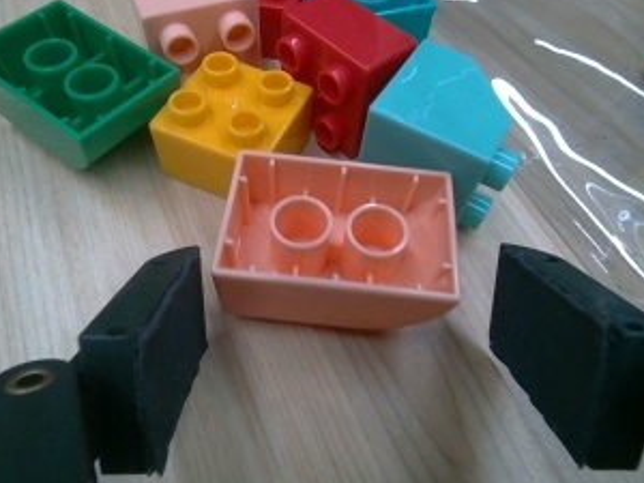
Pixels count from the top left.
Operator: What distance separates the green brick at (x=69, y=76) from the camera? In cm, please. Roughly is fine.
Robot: About 11 centimeters from the camera.
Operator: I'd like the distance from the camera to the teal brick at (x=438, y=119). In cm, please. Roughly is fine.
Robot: Maybe 10 centimeters.
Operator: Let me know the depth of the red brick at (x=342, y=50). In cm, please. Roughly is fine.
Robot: That's 11 centimeters.
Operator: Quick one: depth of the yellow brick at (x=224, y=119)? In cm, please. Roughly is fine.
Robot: Roughly 12 centimeters.
